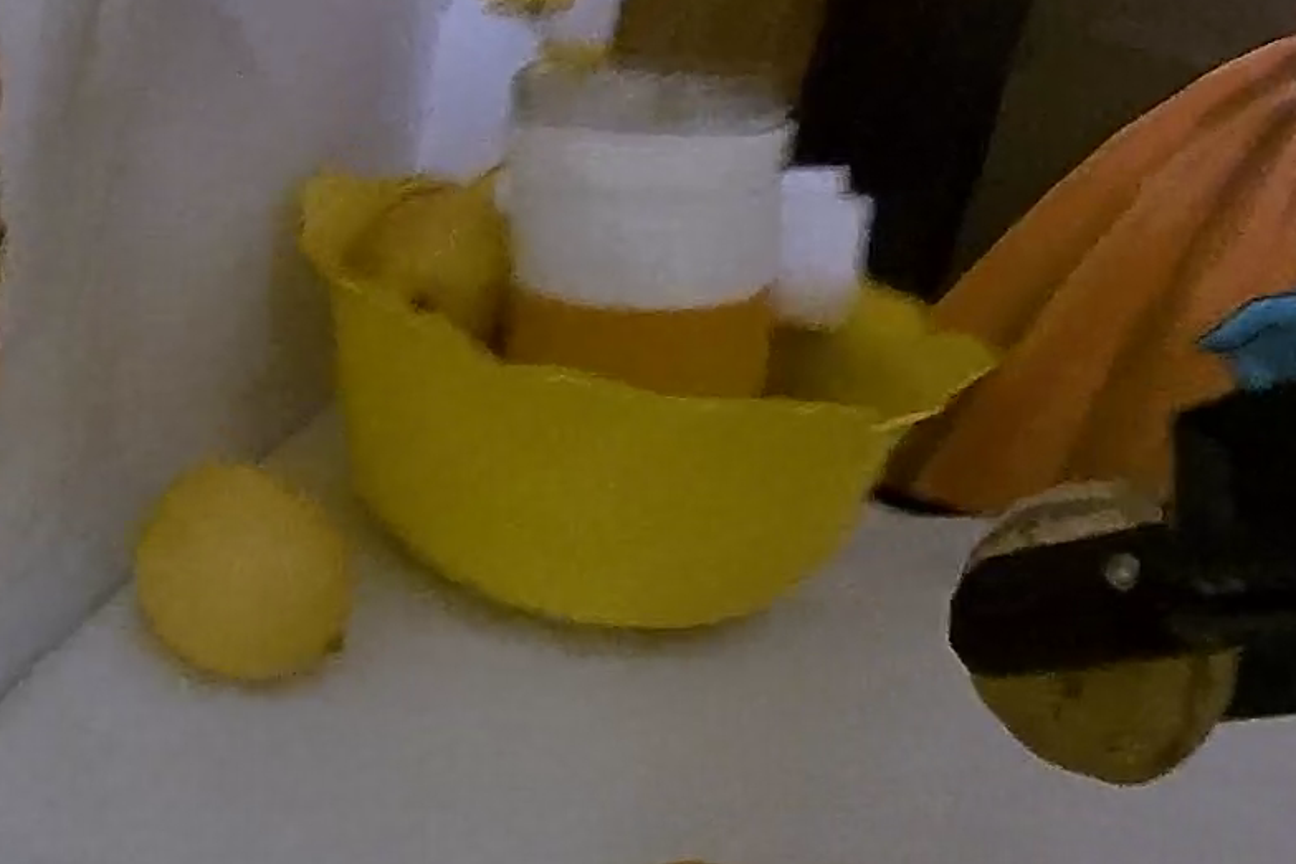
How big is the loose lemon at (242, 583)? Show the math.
Real span ≈ 5.3 cm
Endpoints: (200, 669), (291, 487)
Apparent span = sqrt((291 - 200)^2 + (669 - 487)^2) = 203 px
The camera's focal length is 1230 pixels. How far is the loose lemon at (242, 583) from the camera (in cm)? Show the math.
Depth = focal length * real span / apparent span = 1230 * 5.3 / 203 = 32.1 cm
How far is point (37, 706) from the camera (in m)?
0.286
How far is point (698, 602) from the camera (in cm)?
36.6
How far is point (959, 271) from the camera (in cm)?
68.7
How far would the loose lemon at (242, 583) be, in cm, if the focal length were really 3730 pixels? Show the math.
Depth = focal length * real span / apparent span = 3730 * 5.3 / 203 = 97.4 cm
